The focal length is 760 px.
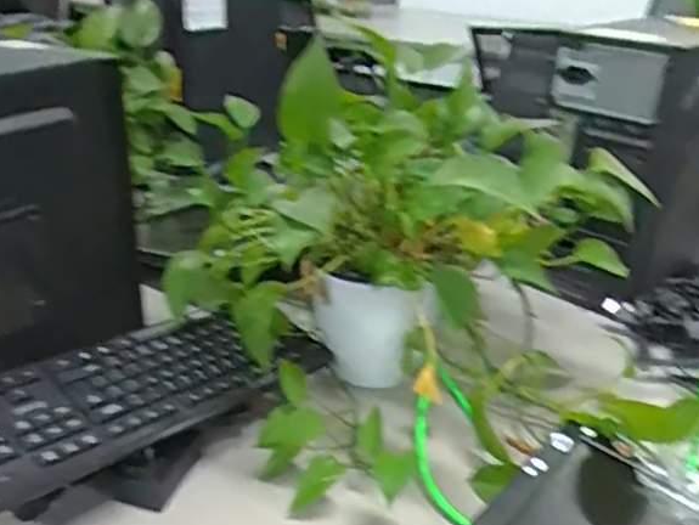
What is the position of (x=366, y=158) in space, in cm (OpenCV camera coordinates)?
(1.5, -9.4, 69.6)

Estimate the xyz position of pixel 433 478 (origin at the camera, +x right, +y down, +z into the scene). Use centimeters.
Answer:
(8.1, 20.9, 72.8)

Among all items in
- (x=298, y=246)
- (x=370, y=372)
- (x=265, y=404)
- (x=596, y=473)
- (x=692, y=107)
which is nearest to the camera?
(x=298, y=246)

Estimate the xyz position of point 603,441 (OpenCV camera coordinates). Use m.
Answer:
(0.236, 0.168, 0.714)

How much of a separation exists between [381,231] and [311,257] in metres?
0.088

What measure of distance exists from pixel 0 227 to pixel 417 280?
38.2cm

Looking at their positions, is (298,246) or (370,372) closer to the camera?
(298,246)

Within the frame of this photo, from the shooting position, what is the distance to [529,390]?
2.768 ft

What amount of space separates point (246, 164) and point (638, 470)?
1.479 ft

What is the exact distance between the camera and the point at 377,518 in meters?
0.661

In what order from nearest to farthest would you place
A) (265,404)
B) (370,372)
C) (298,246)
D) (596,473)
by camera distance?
(298,246)
(596,473)
(265,404)
(370,372)

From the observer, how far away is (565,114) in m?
1.012

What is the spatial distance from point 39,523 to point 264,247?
1.198 ft

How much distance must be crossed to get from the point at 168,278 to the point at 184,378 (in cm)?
14.4

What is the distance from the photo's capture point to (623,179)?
0.776m

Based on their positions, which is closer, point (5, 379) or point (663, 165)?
point (5, 379)

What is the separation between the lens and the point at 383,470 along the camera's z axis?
2.115ft

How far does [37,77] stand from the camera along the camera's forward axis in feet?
2.166

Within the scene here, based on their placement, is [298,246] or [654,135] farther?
[654,135]

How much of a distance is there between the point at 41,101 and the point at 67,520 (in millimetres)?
375

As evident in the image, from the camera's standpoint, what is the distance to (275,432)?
0.734m

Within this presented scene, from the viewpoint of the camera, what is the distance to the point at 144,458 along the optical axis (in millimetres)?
660

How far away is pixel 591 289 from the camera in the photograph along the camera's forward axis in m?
1.068
